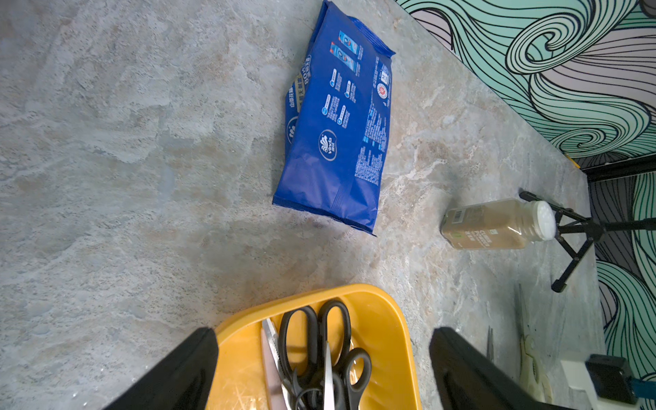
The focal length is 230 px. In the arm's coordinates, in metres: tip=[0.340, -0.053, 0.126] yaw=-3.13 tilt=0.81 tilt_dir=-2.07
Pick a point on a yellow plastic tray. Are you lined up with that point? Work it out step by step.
Yellow plastic tray: at (379, 326)
Where the gripper would land if lowered straight down: (261, 299)
Error right in the picture ~ 0.094 m
Error up in the picture ~ -0.022 m
Picture right, in the arm's axes = (cos(yaw), sin(yaw)) = (cos(-3.13), sin(-3.13)) = (-1.000, -0.012)
Picture up, in the arm's axes = (-sin(yaw), cos(yaw)) = (0.012, -1.000)
Move = error right * picture right + error up * picture up = 0.094 * (-1.000, -0.012) + (-0.022) * (0.012, -1.000) = (-0.094, 0.021) m
Target = tip + move = (0.340, -0.053) + (-0.094, 0.021) = (0.246, -0.032) m
Length of the move = sqrt((-0.094)**2 + 0.021**2) = 0.096 m
Lined up (within 0.02 m)? 0.096 >= 0.02, so no
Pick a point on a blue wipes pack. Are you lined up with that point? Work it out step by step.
Blue wipes pack: at (336, 138)
Where the gripper would land if lowered straight down: (261, 299)
Error right in the picture ~ 0.056 m
Error up in the picture ~ 0.138 m
Picture right, in the arm's axes = (cos(yaw), sin(yaw)) = (cos(-3.13), sin(-3.13)) = (-1.000, -0.012)
Picture up, in the arm's axes = (-sin(yaw), cos(yaw)) = (0.012, -1.000)
Move = error right * picture right + error up * picture up = 0.056 * (-1.000, -0.012) + 0.138 * (0.012, -1.000) = (-0.054, -0.139) m
Target = tip + move = (0.340, -0.053) + (-0.054, -0.139) = (0.286, -0.192) m
Length of the move = sqrt((-0.054)**2 + (-0.139)**2) = 0.149 m
Lined up (within 0.02 m)? 0.149 >= 0.02, so no
